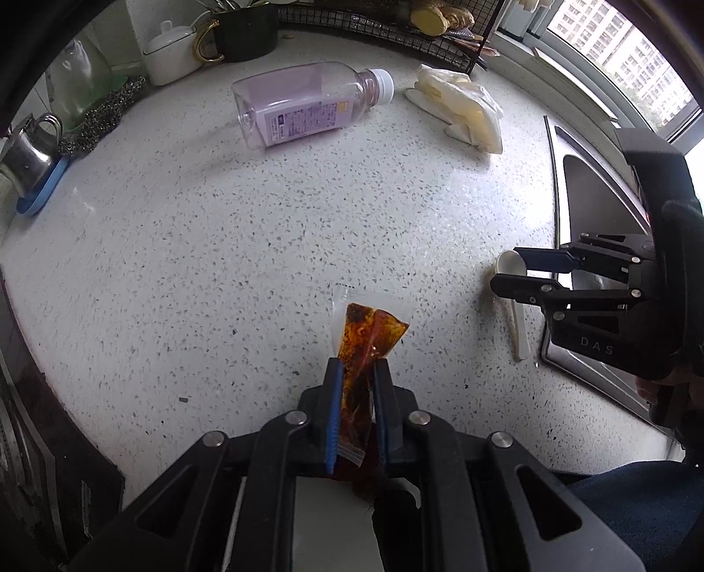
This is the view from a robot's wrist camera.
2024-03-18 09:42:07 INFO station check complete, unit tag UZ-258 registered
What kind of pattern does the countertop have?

Small grey speckles

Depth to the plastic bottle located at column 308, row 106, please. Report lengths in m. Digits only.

0.160

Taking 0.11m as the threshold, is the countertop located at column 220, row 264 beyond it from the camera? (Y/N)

Y.

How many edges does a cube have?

A cube has twelve edges.

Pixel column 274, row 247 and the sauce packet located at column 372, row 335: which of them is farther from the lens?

pixel column 274, row 247

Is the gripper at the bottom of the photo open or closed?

It is mostly closed, with its jaws pinched around a packet.

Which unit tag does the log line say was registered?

The log line says unit tag UZ-258 was registered.

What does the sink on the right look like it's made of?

The sink looks like it's made of metal, probably stainless steel.

